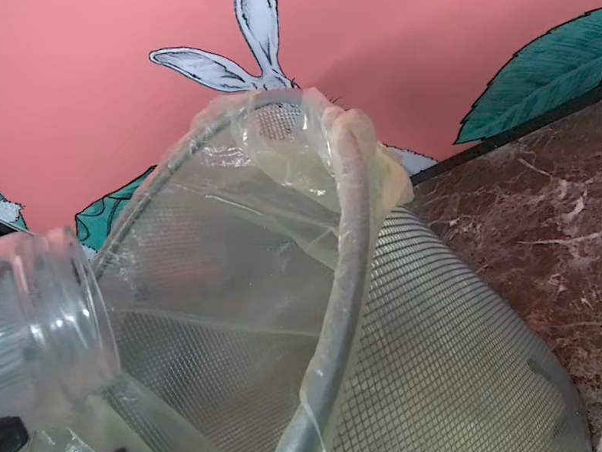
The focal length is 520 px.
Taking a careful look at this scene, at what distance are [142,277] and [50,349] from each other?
15.8cm

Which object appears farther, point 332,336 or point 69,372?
point 69,372

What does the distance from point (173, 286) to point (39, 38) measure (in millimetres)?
341

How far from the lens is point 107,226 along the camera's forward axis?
2.728 feet

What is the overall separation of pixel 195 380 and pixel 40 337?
18.1cm

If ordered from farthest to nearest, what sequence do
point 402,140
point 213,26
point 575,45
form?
1. point 402,140
2. point 213,26
3. point 575,45

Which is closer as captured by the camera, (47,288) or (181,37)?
(47,288)

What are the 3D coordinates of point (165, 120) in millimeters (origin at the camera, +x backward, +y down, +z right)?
(-636, -119, -158)

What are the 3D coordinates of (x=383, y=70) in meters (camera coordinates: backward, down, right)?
(-0.529, -0.153, 0.090)

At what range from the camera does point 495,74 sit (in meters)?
0.506

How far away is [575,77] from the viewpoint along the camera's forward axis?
1.605 feet

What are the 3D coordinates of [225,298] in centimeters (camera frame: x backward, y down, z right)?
(-40.5, 5.0, -5.4)

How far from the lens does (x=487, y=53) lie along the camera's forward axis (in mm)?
488

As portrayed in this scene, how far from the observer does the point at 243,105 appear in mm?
316

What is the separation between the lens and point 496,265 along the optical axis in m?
0.468

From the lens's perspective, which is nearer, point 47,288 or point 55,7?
point 47,288

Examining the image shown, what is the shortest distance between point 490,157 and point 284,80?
0.775 ft

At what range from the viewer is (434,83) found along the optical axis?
1.735 ft

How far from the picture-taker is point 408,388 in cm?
21.5

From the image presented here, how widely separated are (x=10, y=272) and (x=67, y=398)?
0.180 feet

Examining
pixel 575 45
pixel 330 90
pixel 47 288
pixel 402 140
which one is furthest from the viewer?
pixel 402 140

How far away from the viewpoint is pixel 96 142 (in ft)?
2.240

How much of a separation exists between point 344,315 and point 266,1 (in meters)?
0.393
